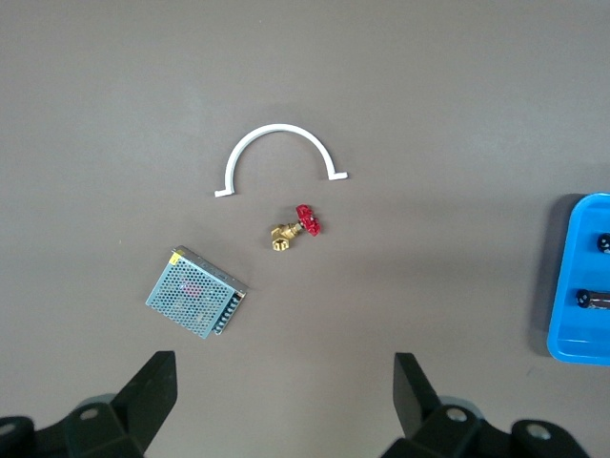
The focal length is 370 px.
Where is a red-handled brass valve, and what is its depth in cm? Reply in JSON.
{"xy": [282, 233], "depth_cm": 55.3}
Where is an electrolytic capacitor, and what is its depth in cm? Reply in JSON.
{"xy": [589, 300], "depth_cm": 55.2}
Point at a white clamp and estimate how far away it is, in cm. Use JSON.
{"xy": [274, 128], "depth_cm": 54.0}
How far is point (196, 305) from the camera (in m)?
0.575
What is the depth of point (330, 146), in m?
0.556
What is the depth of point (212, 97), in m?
0.550
